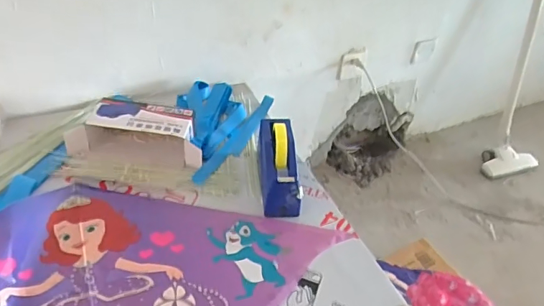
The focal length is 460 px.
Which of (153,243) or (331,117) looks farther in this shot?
(331,117)

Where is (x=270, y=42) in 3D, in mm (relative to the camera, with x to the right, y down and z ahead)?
(-3, -294, 1230)

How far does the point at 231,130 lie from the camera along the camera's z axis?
3.498ft

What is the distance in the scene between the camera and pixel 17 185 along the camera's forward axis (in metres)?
0.872

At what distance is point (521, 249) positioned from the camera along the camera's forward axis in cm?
141.0

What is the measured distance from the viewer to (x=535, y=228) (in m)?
1.495

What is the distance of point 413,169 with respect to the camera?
162.0cm

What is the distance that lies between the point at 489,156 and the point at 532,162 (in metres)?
0.153

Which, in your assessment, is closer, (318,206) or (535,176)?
(318,206)

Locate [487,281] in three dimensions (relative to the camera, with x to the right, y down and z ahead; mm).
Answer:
(640, 382, 1368)

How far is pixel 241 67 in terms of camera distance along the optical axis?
4.044 ft

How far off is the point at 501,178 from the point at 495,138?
17.0cm

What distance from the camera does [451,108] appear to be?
5.752 feet

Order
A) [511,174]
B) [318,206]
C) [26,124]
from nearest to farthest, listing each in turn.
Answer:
[318,206] → [26,124] → [511,174]

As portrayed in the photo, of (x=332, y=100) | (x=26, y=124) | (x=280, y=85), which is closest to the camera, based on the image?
(x=26, y=124)

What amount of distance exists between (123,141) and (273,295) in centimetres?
48.6

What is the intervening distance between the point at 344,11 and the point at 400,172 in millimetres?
630

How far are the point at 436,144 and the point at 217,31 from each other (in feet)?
3.282

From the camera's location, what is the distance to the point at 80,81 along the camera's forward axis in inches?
41.28

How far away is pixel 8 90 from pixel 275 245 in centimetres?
68.0

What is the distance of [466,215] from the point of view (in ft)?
5.015

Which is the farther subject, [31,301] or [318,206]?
[318,206]

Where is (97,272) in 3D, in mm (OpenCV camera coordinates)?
(-291, 199, 767)
